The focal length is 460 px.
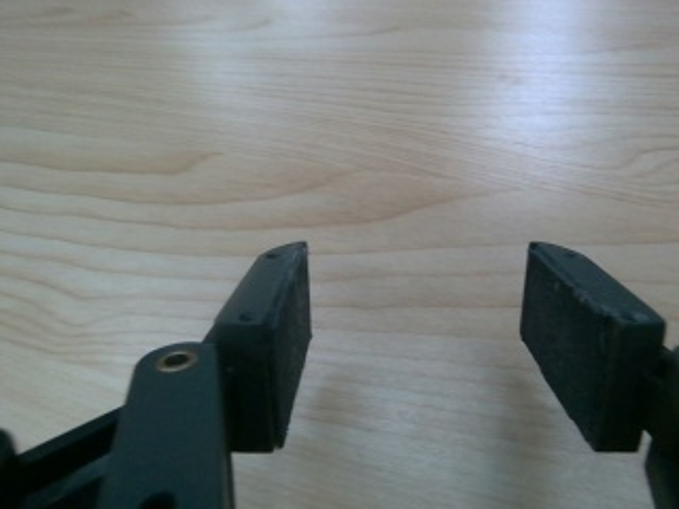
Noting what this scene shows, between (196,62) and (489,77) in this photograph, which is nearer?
(489,77)

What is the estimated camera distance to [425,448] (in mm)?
105

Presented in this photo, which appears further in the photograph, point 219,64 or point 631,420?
point 219,64

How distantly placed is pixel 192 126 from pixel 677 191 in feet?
0.581

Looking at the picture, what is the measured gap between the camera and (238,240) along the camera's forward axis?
0.150m

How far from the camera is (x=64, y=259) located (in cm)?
15.6

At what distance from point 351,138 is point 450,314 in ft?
0.266

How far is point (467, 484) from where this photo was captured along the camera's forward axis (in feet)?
0.326

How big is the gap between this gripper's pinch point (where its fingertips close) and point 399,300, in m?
0.019

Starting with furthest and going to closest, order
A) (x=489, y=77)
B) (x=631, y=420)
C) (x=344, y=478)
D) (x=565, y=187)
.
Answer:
(x=489, y=77), (x=565, y=187), (x=344, y=478), (x=631, y=420)

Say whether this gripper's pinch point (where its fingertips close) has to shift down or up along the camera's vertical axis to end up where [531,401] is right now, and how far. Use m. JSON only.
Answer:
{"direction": "down", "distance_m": 0.029}

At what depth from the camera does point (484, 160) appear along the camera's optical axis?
0.515 feet

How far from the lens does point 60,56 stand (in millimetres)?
236

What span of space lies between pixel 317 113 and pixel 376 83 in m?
0.029

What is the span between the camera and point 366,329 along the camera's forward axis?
125 millimetres

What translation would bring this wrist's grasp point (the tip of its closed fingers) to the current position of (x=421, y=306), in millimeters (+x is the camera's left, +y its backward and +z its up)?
(-4, -16, -8)

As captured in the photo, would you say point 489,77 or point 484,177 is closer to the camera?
point 484,177

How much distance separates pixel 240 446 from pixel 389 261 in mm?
75

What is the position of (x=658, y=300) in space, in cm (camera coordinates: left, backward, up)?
(-8.7, -11.8, -1.2)

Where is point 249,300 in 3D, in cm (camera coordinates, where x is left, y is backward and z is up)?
(1.5, -7.7, -0.7)

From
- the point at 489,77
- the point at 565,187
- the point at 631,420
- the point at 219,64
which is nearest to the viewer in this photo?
the point at 631,420

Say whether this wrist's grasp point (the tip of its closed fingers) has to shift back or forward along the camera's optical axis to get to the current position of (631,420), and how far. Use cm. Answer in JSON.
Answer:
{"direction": "back", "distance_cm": 4.4}

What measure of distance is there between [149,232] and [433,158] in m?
0.099

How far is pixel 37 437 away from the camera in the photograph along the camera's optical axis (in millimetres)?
119

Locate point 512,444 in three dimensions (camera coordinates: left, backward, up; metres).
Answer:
(-0.040, -0.102, -0.044)

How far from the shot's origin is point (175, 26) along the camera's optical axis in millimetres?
241

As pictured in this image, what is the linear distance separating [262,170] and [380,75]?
0.227ft
